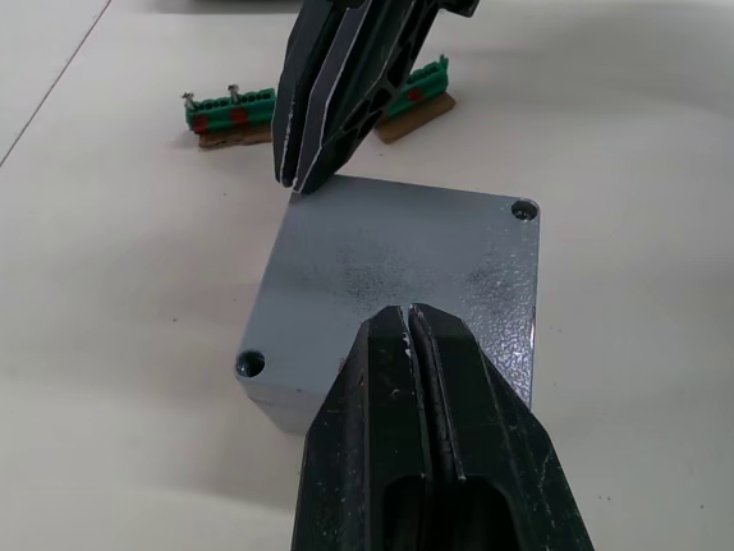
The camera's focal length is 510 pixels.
For this image, is the camera closer to point (376,293) or not, when compared with point (417,325)? Format: JSON
=> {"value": false}
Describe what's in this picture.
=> Two black robot grippers are positioned over a grey enclosure box on a pale surface, with green connector-like pieces on brown backing behind it.
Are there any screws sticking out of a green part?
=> Yes, on the left one.
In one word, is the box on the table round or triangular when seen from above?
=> Square
Assess if the green terminal block seen at (223,116) is at a larger distance from the camera than point (331,179). Format: JSON
=> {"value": true}
